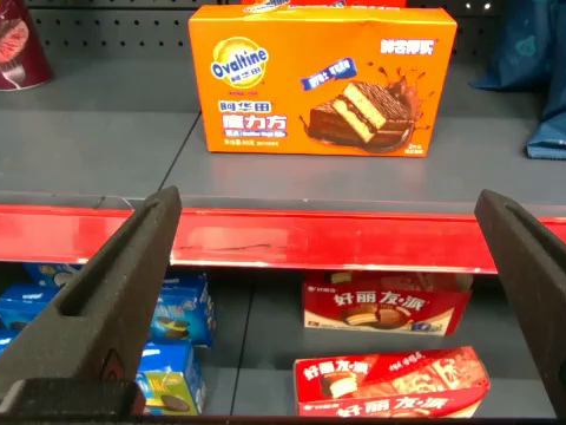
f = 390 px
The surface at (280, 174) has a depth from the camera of 29.6 centimetres.
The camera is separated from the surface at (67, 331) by 7.3 centimetres.
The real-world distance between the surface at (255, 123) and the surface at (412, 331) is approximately 49.6 centimetres.
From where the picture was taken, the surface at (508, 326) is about 64.1 centimetres away.
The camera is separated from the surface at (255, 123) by 29.8 centimetres.
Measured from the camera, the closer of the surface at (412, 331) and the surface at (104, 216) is the surface at (104, 216).
